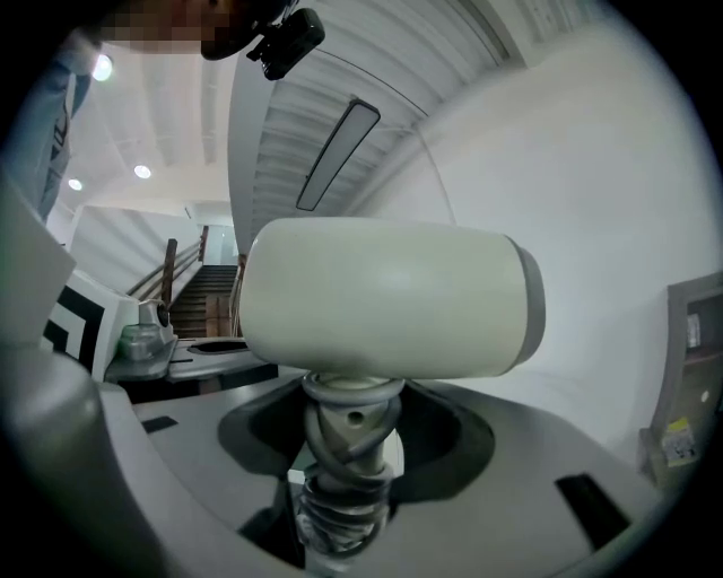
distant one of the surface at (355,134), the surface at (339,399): The surface at (355,134)
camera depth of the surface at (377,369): 0.066 m
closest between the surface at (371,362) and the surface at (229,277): The surface at (371,362)
